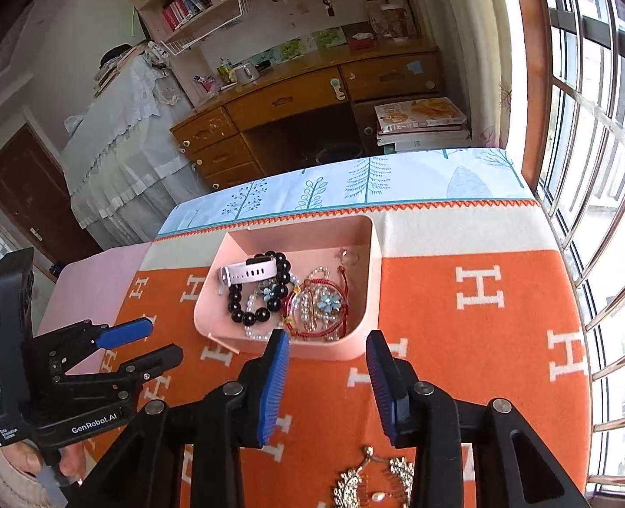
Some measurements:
Euclidean distance the gold ornate earring @ [374, 494] to the spot at pixel [168, 122] ... 61.2in
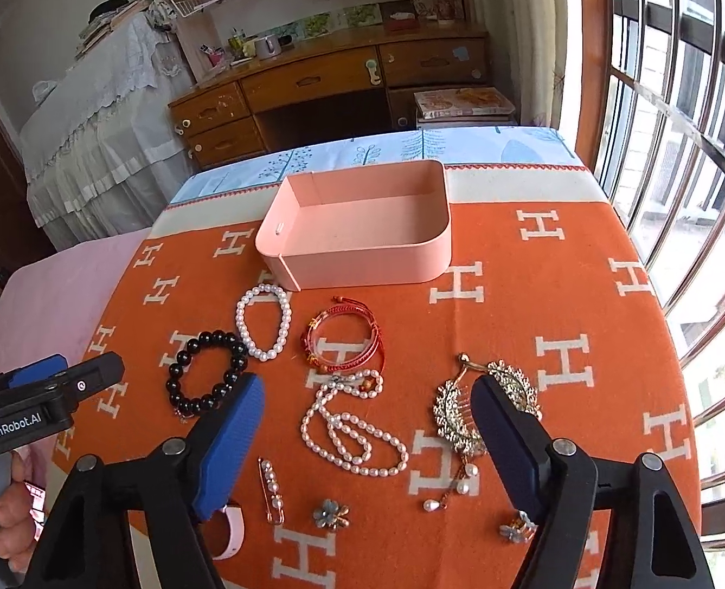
Euclidean distance the spot at pixel [448, 565] to the pearls @ [352, 439] ... 4.4in
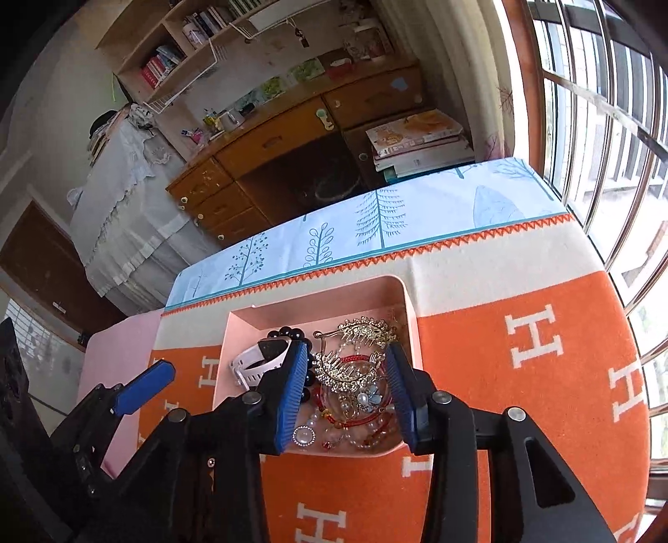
Euclidean distance the spot at pixel [173, 355] to the spot at pixel [366, 117] ... 34.3in
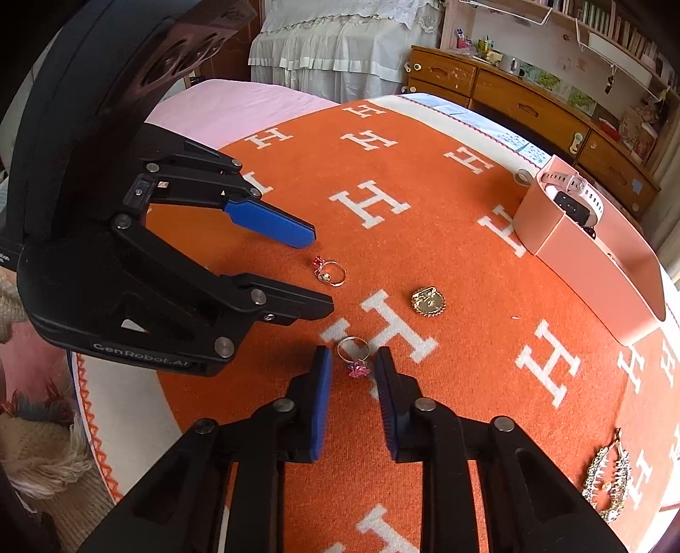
Euclidean distance the gold round brooch @ [428, 302] to the pink stone @ [355, 356] ... 2.0in
